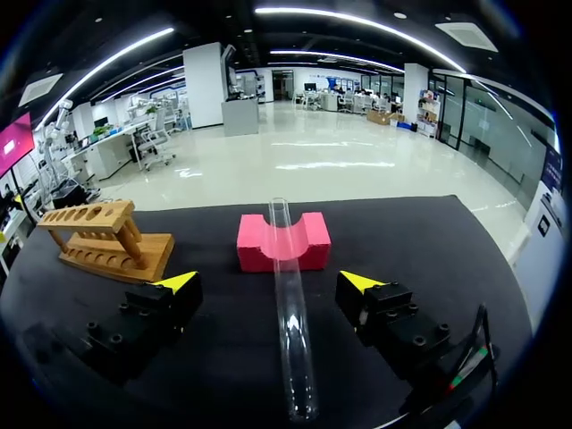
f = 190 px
the pink block at pixel (259,243) distance to camera - 0.16 m
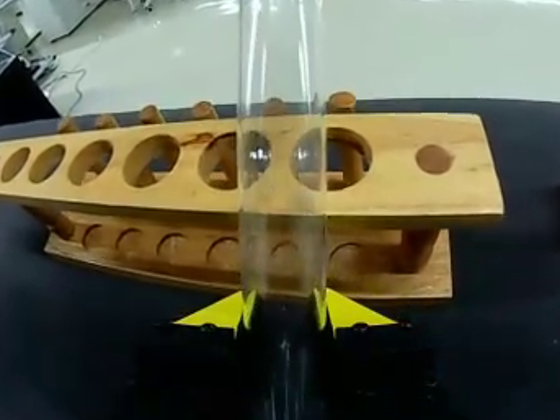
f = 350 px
pixel (69,236) distance to camera - 0.19 m
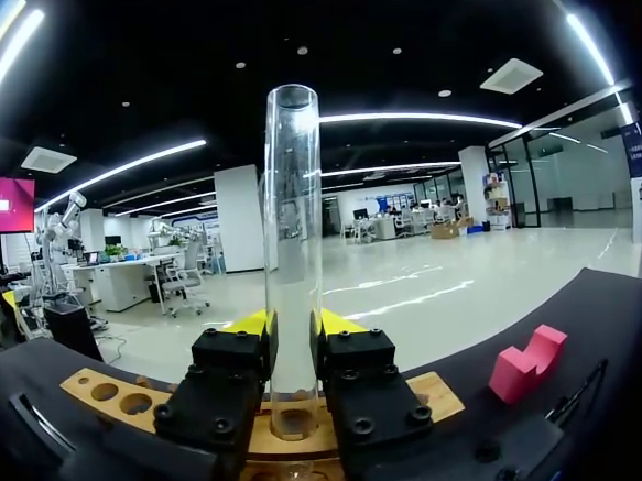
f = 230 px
pixel (159,284) distance to camera - 2.56 m
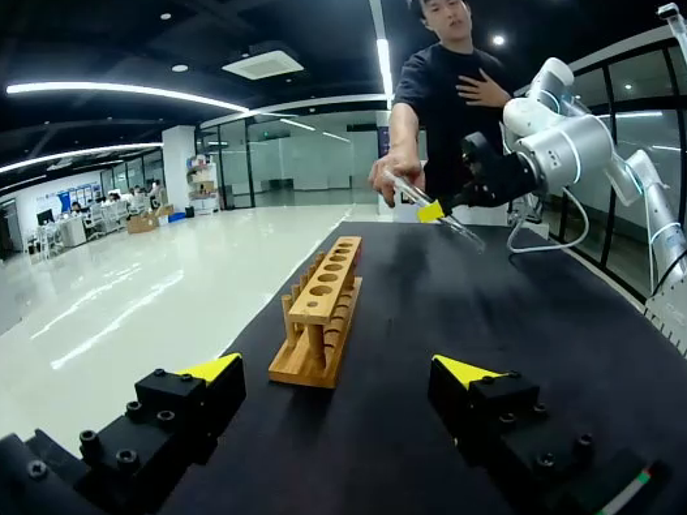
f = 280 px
the rack at pixel (322,313) distance to camera - 0.23 m
